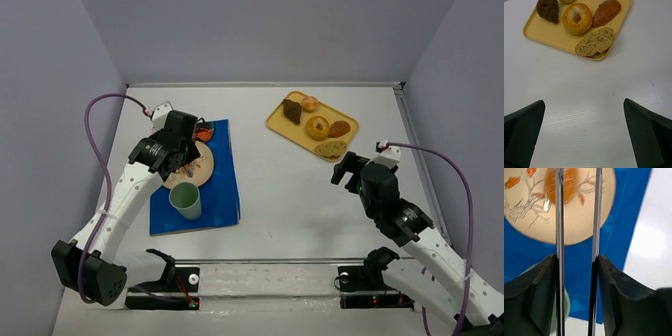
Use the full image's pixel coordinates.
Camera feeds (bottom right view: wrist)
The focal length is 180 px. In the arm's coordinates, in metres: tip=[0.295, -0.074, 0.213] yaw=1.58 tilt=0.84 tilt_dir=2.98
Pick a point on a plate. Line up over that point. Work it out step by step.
Plate: at (529, 221)
Where the gripper would land: (564, 241)
Gap right in the image ≈ -0.061 m
Gap up in the image ≈ 0.036 m
Image right, in the arm's axes = (cos(yaw), sin(yaw)) = (cos(1.58), sin(1.58)) = (-0.009, 1.000)
Image up, in the arm's axes = (-sin(yaw), cos(yaw)) = (-1.000, -0.009)
Move = gap right × image right + gap up × image up = -0.061 × (-0.009, 1.000) + 0.036 × (-1.000, -0.009) = (-0.035, -0.061) m
New position = tip + move = (0.295, -0.074) + (-0.035, -0.061) = (0.260, -0.135) m
Length of the move = √((-0.035)² + (-0.061)²) = 0.070 m
Lined up before the move (within 0.02 m)? 0.070 ≥ 0.02, so no
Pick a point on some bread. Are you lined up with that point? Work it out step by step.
Bread: at (570, 177)
Where the gripper would land: (564, 241)
Gap right in the image ≈ 0.014 m
Gap up in the image ≈ 0.114 m
Image right, in the arm's axes = (cos(yaw), sin(yaw)) = (cos(1.58), sin(1.58)) = (-0.009, 1.000)
Image up, in the arm's axes = (-sin(yaw), cos(yaw)) = (-1.000, -0.009)
Move = gap right × image right + gap up × image up = 0.014 × (-0.009, 1.000) + 0.114 × (-1.000, -0.009) = (-0.114, 0.013) m
New position = tip + move = (0.295, -0.074) + (-0.114, 0.013) = (0.181, -0.061) m
Length of the move = √((-0.114)² + 0.013²) = 0.115 m
Lined up (within 0.02 m)? 0.115 ≥ 0.02, so no
